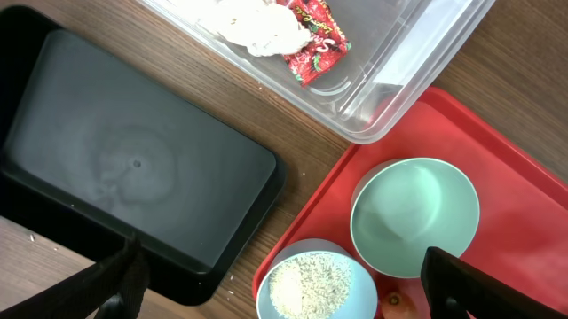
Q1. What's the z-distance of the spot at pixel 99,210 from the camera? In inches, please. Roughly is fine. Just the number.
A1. 12

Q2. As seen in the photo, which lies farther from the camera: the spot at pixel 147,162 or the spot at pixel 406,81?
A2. spot at pixel 147,162

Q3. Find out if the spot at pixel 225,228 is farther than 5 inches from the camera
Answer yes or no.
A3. Yes.

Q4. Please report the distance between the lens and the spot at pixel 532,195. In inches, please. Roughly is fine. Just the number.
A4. 12

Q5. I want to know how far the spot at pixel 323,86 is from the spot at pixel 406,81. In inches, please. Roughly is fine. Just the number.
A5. 4

